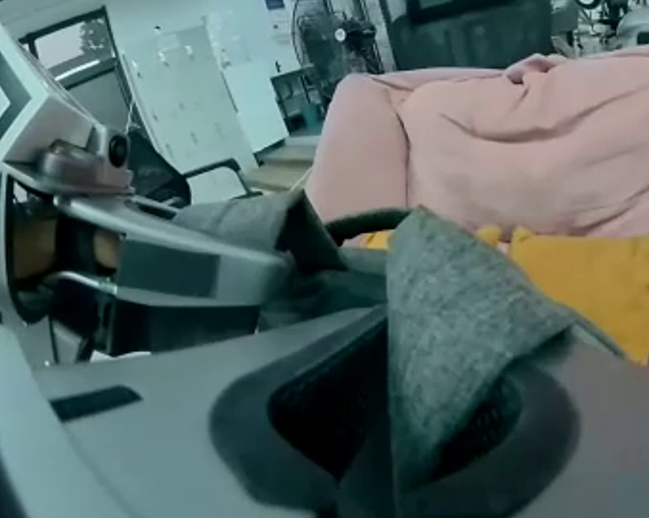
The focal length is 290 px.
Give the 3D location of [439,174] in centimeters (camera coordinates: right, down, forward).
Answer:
(15.1, -10.8, 35.3)

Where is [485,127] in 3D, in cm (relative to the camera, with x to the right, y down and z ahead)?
(18.7, -15.0, 28.0)

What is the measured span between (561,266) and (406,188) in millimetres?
251

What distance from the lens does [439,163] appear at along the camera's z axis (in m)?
0.347

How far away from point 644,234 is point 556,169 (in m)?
0.125

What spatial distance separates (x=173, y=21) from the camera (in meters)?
2.689

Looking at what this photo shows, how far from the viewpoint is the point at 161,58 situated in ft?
8.100

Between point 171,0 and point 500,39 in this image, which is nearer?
point 500,39

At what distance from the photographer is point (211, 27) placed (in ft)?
8.752

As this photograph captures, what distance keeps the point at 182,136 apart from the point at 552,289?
135.71 inches

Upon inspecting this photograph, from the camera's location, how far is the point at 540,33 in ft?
1.615

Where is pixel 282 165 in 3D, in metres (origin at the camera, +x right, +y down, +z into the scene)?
(-0.478, -0.971, 3.046)

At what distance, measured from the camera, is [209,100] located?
2.903m

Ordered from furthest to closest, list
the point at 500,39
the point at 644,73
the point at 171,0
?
1. the point at 171,0
2. the point at 500,39
3. the point at 644,73

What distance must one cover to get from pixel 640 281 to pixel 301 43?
4782mm

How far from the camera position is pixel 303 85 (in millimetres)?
3741

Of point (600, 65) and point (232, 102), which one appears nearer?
point (600, 65)

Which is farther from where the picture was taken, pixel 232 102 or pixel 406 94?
pixel 232 102

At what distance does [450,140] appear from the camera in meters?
0.321

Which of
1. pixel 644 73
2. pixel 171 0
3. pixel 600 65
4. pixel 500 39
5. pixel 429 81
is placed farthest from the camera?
pixel 171 0

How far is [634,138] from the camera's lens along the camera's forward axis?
16.6 cm

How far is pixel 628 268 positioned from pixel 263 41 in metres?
4.478

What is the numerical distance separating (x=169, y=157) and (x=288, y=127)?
5.072ft
